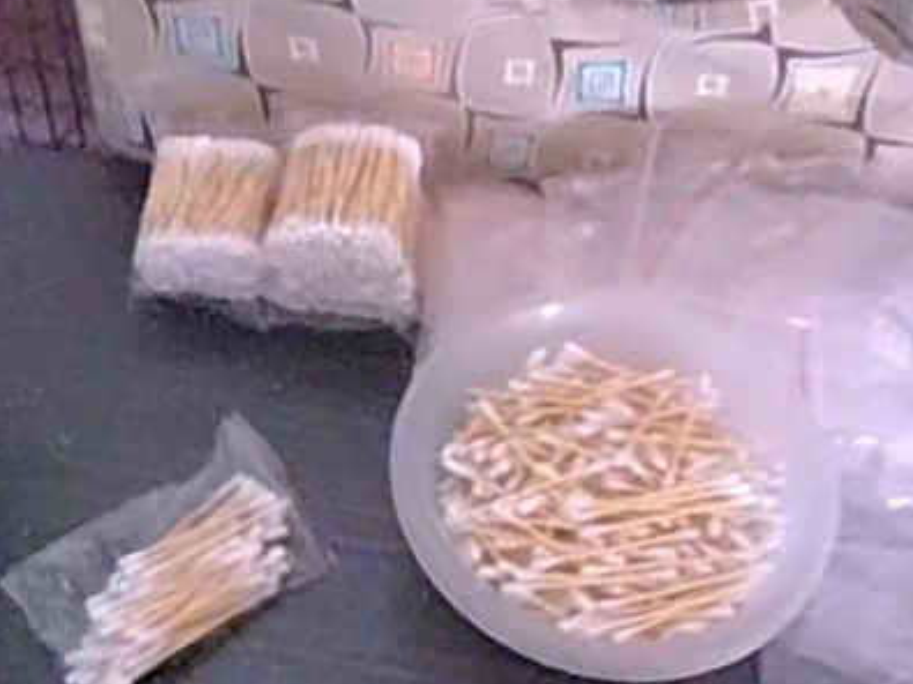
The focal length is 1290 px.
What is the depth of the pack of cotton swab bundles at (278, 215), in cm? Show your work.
Opposite edges: (138, 226), (421, 226)
Actual size ≈ 13.6 cm
Size in the image = 421 − 138 = 283 px
Depth = focal length × actual size ÷ size in the image = 1290 × 13.6 ÷ 283 = 62.0 cm
